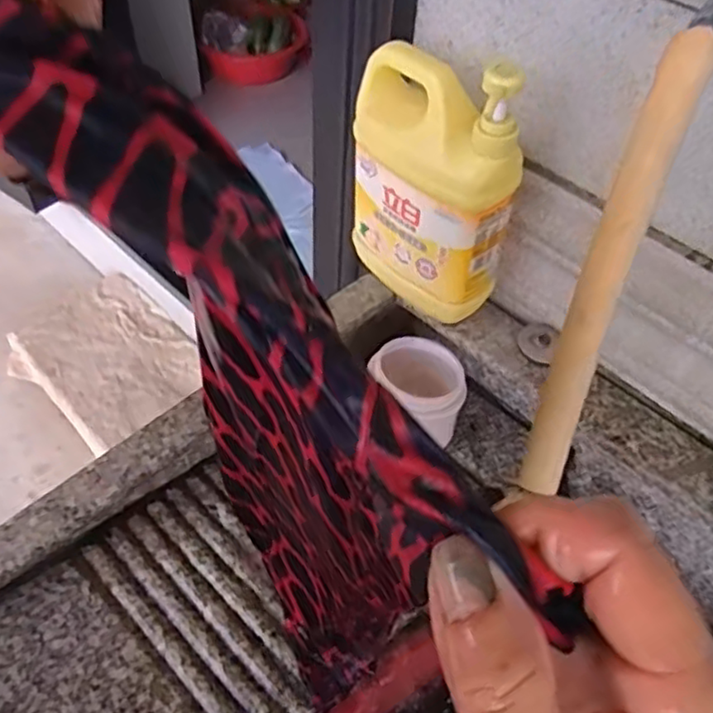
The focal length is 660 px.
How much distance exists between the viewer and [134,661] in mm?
472

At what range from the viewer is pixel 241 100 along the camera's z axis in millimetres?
1887

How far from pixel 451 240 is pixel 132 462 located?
311 millimetres

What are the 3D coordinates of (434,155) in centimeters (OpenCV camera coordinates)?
(6.1, -15.6, 51.7)

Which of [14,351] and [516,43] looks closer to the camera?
[516,43]

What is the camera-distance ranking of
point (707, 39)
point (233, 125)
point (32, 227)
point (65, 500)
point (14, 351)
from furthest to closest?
point (233, 125)
point (32, 227)
point (14, 351)
point (65, 500)
point (707, 39)

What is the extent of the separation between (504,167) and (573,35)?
10.2 cm

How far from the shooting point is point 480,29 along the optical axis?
1.719 ft

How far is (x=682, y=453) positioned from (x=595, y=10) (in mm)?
353

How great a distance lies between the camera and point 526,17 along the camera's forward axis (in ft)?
1.617

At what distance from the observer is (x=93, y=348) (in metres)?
1.415

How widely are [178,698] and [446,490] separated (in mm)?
402

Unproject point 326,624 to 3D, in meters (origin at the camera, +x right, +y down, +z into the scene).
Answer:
(-0.022, 0.198, 0.491)

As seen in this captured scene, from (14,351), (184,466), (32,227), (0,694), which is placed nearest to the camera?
(0,694)

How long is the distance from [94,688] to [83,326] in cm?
110.5

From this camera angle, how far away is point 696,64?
0.294 meters

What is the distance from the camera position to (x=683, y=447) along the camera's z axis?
1.851ft

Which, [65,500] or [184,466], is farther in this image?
[184,466]

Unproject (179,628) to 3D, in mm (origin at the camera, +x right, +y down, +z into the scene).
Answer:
(-132, 202, 495)

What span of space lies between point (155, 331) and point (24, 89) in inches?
52.78

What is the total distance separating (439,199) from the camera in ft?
1.735

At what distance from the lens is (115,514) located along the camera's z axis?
54.7cm

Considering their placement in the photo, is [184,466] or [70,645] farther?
[184,466]
